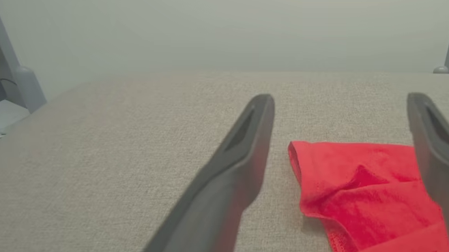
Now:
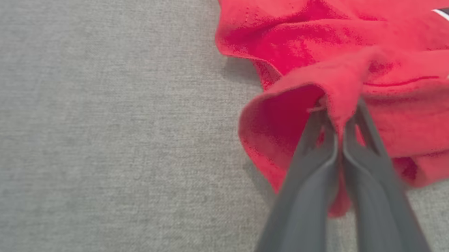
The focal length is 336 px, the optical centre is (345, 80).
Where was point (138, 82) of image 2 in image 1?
[244, 239]
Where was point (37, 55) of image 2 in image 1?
hidden
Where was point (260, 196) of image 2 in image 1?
out of view
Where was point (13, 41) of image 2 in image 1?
[165, 211]
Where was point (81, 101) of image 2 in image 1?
out of view
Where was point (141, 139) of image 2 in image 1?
out of view
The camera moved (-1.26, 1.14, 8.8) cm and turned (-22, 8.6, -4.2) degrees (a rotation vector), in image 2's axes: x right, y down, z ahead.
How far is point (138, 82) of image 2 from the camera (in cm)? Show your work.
In image 1: (244, 239)
Lens distortion: small
Corrected for the turn = (244, 239) rotated by (22, -8.6, 4.2) degrees = (192, 95)
Shift in x = 192 - 138 = 54 px
Pixels from centre = 192 - 345 = -153 px
Depth = (focal length * move right - pixels from centre * move ahead) / shift = (336 * (-1.26) - (-153) * 8.8) / 54 = (-423.36 - (-1346.4)) / 54 = 923.04 / 54 = 17.1 cm
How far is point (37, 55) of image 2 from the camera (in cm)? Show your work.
In image 1: hidden, so can't triangulate
Depth by eye: about 16.4 cm
